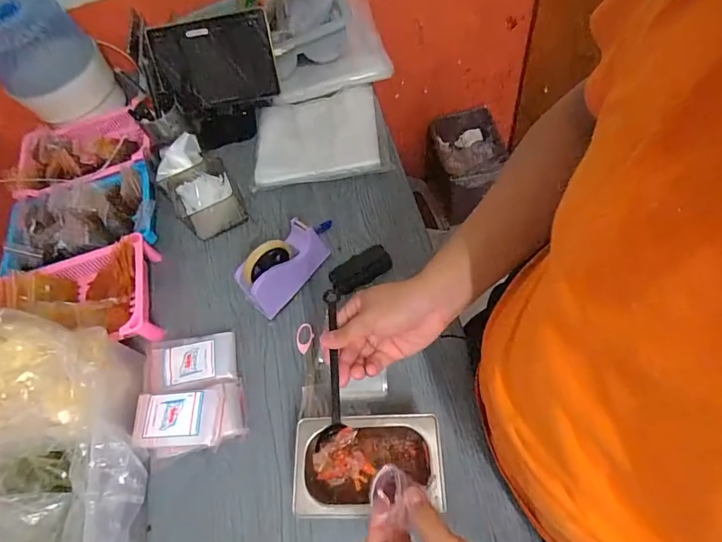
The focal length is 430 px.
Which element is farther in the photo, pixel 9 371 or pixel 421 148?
pixel 421 148

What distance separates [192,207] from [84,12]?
2.031ft

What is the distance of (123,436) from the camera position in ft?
1.911

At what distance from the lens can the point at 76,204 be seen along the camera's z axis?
2.804 feet

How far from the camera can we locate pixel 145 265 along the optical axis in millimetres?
802

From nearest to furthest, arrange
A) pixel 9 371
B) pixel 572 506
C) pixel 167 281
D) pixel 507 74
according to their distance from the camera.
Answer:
pixel 572 506
pixel 9 371
pixel 167 281
pixel 507 74

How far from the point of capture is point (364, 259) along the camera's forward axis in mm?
739

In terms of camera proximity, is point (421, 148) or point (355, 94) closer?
point (355, 94)

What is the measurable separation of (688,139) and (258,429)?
61.2cm

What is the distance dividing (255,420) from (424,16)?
3.954 feet

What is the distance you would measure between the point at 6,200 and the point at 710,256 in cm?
112.8

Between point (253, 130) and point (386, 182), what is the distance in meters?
0.340

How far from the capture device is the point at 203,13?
3.548 ft

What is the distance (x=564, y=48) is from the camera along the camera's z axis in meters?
1.301

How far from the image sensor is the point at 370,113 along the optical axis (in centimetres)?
94.5

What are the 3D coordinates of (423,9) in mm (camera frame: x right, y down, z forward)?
(180, -762, 1241)

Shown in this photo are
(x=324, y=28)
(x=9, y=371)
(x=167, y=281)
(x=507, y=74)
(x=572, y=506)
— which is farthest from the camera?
(x=507, y=74)

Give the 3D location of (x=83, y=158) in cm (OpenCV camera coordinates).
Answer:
(-59.9, -24.3, 91.6)

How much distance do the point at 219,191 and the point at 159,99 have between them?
0.256 meters

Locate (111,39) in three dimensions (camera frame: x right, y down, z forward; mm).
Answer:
(-618, -572, 1051)

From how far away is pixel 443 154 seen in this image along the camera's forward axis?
162.7 cm

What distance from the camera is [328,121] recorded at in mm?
944
